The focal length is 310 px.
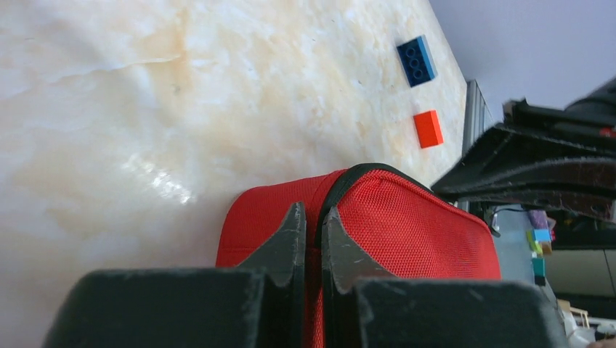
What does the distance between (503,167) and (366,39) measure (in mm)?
227

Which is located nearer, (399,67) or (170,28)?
(170,28)

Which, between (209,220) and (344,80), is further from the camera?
(344,80)

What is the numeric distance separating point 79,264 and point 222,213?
7.8cm

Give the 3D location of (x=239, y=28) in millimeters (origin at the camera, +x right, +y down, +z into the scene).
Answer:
(-56, -110, 237)

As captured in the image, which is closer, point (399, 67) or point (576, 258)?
point (399, 67)

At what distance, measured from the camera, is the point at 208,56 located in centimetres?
21.2

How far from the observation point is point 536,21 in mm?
633

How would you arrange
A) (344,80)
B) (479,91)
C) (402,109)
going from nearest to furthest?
(344,80) → (402,109) → (479,91)

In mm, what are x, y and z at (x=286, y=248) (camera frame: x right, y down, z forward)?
(-8, 22, 92)

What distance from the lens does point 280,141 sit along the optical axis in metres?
0.249

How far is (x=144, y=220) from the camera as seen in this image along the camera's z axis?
165 mm

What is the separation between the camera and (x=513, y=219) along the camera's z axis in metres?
0.818

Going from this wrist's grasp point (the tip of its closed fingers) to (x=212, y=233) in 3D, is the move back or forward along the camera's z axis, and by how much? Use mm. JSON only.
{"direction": "forward", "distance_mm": 44}

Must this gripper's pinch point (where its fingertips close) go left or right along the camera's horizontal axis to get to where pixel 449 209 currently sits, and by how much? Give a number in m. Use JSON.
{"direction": "right", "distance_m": 0.093}

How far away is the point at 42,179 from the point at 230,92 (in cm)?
12.0

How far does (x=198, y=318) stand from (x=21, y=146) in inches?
6.15

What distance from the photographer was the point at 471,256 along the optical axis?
0.712ft

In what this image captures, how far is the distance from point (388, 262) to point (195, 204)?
0.382 ft

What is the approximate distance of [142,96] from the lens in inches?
6.89

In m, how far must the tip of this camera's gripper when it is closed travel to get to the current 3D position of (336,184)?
0.019

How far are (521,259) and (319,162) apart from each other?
79.4cm

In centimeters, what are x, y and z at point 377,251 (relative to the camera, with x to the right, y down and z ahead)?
(3.3, 4.0, 15.9)

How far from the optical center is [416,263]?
0.177 metres

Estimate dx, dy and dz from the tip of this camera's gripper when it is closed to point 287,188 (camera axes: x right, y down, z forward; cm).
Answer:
(-1.5, -1.1, 2.8)

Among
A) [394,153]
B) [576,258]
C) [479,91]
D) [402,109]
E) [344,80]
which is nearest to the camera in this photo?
[344,80]

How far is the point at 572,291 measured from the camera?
152.37 inches
